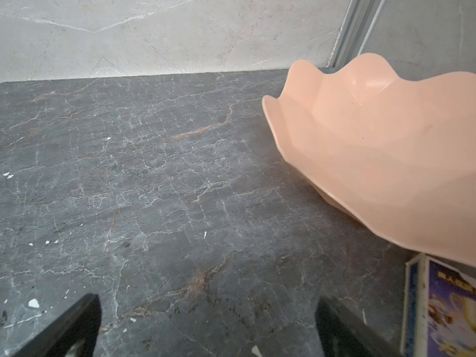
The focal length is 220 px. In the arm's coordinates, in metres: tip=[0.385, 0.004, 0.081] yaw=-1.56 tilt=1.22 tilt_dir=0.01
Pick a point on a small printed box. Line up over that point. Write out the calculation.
Small printed box: pixel (468, 321)
Where the gripper would land: (207, 339)
Error right in the picture ≈ 0.161 m
Error up in the picture ≈ 0.004 m
Picture right, in the arm's axes = (cos(yaw), sin(yaw)) = (cos(-1.56), sin(-1.56)) = (0.011, -1.000)
Picture up, in the arm's axes = (-sin(yaw), cos(yaw)) = (1.000, 0.011)
Move = error right * picture right + error up * picture up = 0.161 * (0.011, -1.000) + 0.004 * (1.000, 0.011) = (0.006, -0.161) m
New position = tip + move = (0.385, 0.004) + (0.006, -0.161) = (0.391, -0.157) m
Distance to move = sqrt(0.006^2 + (-0.161)^2) = 0.161 m
Lined up before the move (within 0.02 m)? 0.161 >= 0.02, so no
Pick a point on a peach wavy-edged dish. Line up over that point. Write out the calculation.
Peach wavy-edged dish: pixel (386, 151)
Where the gripper would land: (207, 339)
Error right in the picture ≈ 0.206 m
Error up in the picture ≈ 0.165 m
Picture right, in the arm's axes = (cos(yaw), sin(yaw)) = (cos(-1.56), sin(-1.56)) = (0.011, -1.000)
Picture up, in the arm's axes = (-sin(yaw), cos(yaw)) = (1.000, 0.011)
Move = error right * picture right + error up * picture up = 0.206 * (0.011, -1.000) + 0.165 * (1.000, 0.011) = (0.167, -0.204) m
New position = tip + move = (0.385, 0.004) + (0.167, -0.204) = (0.552, -0.200) m
Distance to move = sqrt(0.167^2 + (-0.204)^2) = 0.264 m
Lined up before the move (within 0.02 m)? 0.264 >= 0.02, so no
